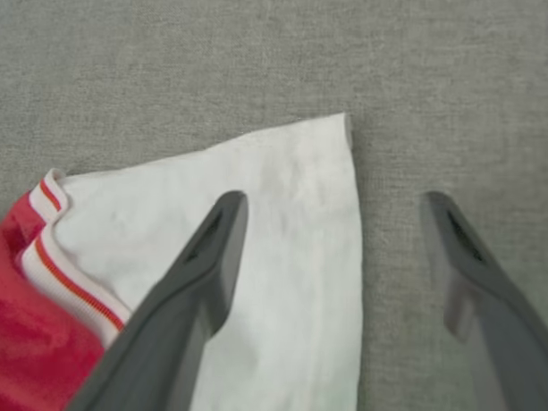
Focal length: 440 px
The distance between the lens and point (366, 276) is 147 millimeters.
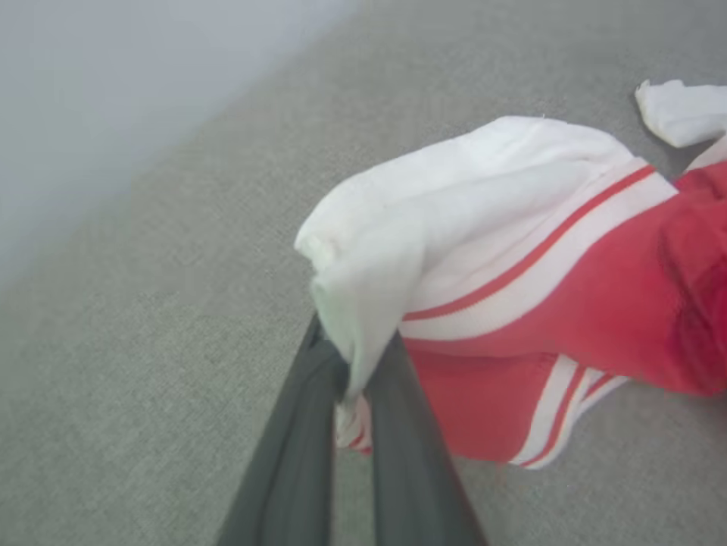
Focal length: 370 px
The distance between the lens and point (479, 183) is 119 millimeters.
